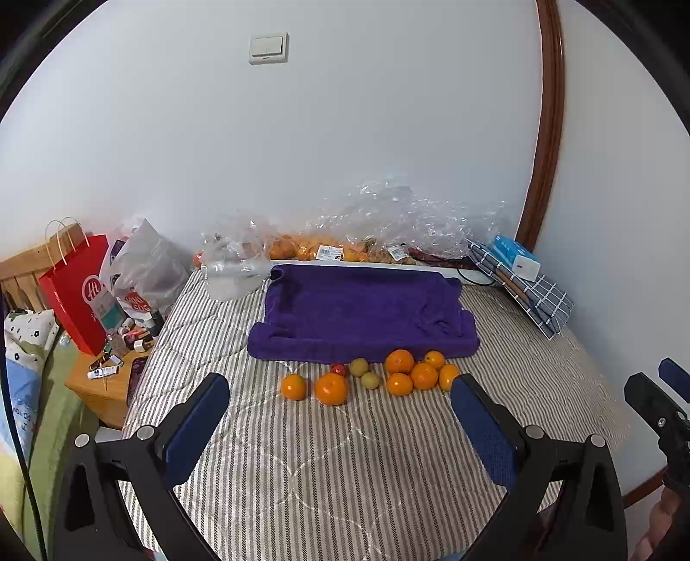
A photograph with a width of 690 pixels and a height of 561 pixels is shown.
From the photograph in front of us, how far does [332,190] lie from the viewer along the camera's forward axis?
607 mm

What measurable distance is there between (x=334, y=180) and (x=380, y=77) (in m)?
0.290

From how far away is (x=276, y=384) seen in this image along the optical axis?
345 millimetres

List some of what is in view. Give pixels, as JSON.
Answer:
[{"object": "wooden side table", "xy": [104, 389]}, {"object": "clear plastic bags", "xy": [388, 225]}]

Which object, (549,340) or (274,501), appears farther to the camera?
(549,340)

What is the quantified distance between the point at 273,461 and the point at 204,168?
627 millimetres

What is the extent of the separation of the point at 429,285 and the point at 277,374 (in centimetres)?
34.7

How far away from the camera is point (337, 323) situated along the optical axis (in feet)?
1.449

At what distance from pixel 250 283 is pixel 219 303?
8.2cm

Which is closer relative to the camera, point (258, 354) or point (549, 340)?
point (258, 354)

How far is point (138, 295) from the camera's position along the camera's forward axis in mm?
513

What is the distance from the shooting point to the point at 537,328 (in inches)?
18.54

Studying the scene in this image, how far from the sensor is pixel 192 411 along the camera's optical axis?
7.5 centimetres

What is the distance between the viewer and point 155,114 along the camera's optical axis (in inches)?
16.03

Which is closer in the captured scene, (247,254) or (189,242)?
(247,254)

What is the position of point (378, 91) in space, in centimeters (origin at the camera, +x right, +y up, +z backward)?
(8.8, 48.2, -47.1)

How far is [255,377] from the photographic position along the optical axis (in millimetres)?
348

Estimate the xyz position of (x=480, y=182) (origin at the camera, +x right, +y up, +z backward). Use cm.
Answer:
(39.2, 33.0, -62.0)
